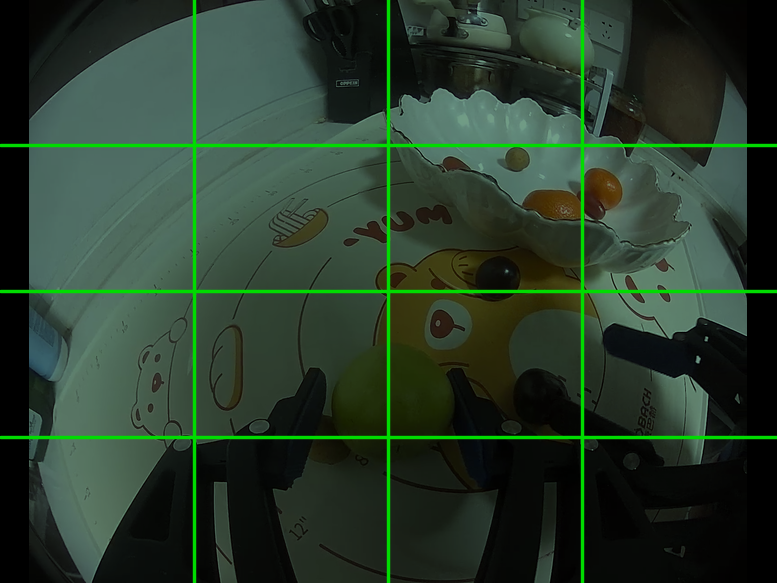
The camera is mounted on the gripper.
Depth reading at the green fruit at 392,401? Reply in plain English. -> I'd estimate 8.8 cm.
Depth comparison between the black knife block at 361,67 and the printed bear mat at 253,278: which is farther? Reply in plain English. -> It's the black knife block.
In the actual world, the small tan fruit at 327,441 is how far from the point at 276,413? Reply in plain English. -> That's roughly 2.9 cm.
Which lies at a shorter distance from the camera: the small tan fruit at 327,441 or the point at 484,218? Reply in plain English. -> Closer: the small tan fruit at 327,441
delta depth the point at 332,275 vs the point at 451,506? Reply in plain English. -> Around 8.1 cm, I think.
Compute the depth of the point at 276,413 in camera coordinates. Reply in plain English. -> The depth is 8.6 cm.
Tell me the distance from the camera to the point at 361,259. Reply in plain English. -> About 18.6 cm from the camera.
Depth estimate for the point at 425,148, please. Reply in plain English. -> Roughly 22.3 cm from the viewpoint.
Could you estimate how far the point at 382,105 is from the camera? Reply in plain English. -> 34.4 cm, roughly.
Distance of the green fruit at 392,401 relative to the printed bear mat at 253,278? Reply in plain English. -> Roughly 14.6 cm.
